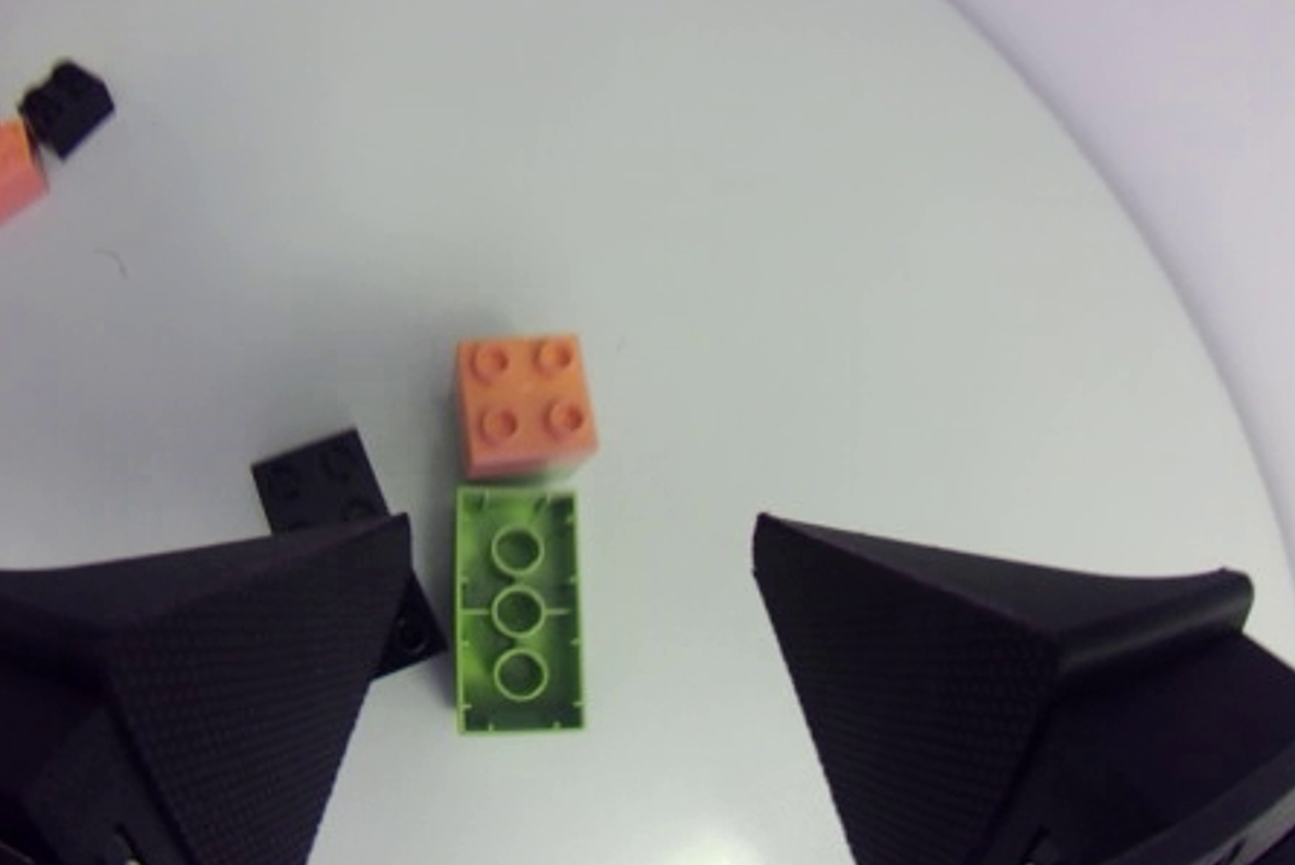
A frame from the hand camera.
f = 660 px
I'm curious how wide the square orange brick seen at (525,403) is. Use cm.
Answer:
Just about 3.2 centimetres.
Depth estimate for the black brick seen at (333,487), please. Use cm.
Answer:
Roughly 15.9 centimetres.
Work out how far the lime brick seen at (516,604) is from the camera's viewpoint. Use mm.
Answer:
That's 158 millimetres.
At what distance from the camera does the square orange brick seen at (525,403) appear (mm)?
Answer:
Depth: 159 millimetres.
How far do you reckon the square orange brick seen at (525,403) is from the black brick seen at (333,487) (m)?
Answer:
About 0.055 metres, straight-line.
